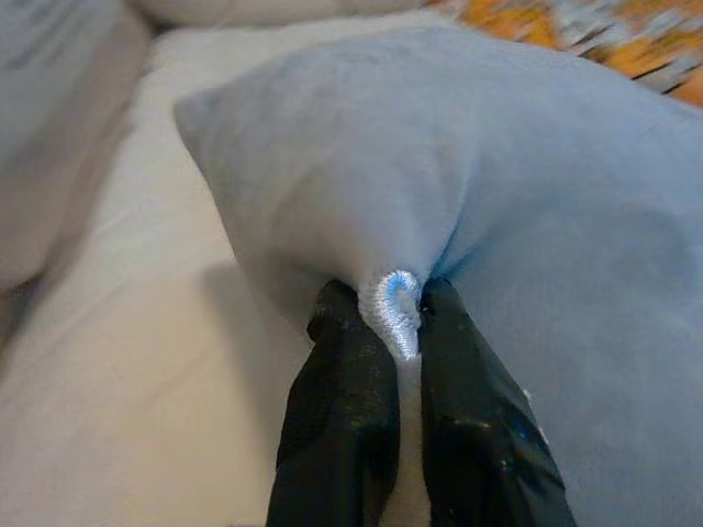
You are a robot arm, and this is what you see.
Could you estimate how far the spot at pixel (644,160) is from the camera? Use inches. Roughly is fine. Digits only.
6
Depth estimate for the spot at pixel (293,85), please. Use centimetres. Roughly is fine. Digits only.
18
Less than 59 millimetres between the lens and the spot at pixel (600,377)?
no
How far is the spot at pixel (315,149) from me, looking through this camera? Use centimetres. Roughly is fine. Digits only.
12
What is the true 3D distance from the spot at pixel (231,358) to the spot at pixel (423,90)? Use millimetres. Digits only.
256
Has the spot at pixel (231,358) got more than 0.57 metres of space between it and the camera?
no
